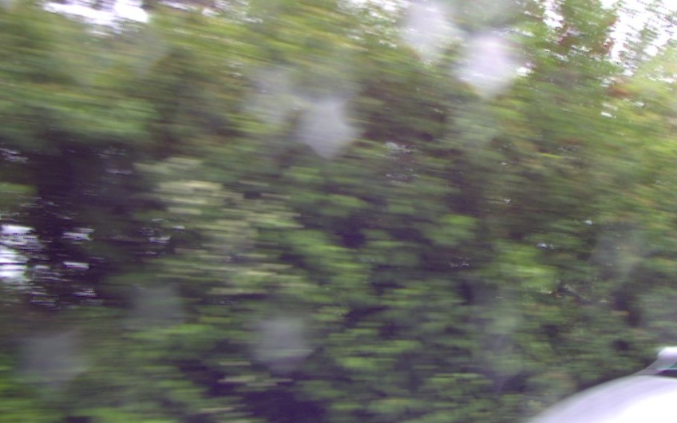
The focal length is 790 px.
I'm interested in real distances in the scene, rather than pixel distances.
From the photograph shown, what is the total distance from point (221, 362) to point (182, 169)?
1.06m

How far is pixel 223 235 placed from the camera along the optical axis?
4279 millimetres

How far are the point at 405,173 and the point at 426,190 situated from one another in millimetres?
168

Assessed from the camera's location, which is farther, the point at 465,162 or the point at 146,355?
the point at 465,162

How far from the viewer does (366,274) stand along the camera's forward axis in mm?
4808

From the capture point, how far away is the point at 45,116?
3818 millimetres

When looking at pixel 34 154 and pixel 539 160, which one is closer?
pixel 34 154

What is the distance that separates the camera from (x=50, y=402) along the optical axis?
157 inches

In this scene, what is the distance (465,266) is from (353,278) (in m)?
1.02

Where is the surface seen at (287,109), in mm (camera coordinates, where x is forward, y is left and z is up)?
(4489, 282, 540)

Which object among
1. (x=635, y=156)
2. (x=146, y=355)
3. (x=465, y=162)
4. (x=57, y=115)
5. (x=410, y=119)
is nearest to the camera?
(x=57, y=115)

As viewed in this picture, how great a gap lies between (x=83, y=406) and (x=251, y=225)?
1.26 m

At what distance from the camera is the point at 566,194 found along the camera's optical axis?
223 inches

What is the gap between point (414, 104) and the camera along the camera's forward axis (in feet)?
17.1

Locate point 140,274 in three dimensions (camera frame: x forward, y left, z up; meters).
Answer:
(4.46, 1.11, -0.35)

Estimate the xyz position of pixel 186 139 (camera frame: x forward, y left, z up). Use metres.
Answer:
(4.45, 0.84, 0.38)

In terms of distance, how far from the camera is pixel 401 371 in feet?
15.6

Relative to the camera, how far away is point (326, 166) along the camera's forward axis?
474cm

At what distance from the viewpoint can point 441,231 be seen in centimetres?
477

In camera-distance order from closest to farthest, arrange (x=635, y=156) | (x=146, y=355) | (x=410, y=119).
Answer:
(x=146, y=355)
(x=410, y=119)
(x=635, y=156)

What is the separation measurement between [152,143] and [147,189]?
20.6 inches

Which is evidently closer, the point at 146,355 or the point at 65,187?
the point at 146,355

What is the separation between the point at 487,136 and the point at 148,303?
216 cm
